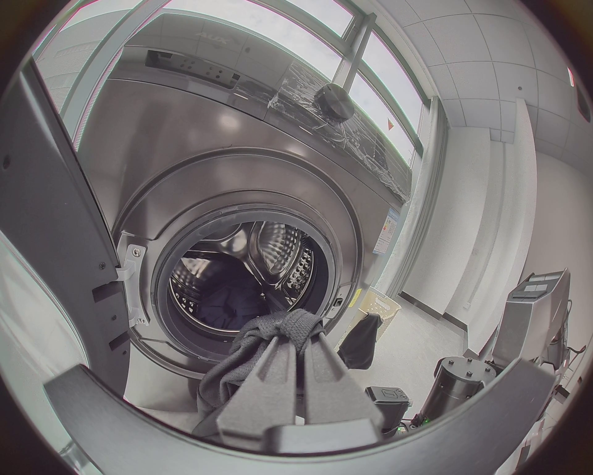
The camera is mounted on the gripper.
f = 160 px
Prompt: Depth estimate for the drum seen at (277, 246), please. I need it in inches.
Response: 22.7 inches.

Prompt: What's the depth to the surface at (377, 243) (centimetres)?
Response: 34.2 centimetres.

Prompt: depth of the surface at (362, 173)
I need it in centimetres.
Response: 25.1 centimetres.

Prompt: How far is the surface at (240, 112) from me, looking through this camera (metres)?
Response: 0.146 metres.

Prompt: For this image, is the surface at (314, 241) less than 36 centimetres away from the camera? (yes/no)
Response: Yes.

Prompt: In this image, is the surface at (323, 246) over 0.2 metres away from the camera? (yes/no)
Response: Yes.

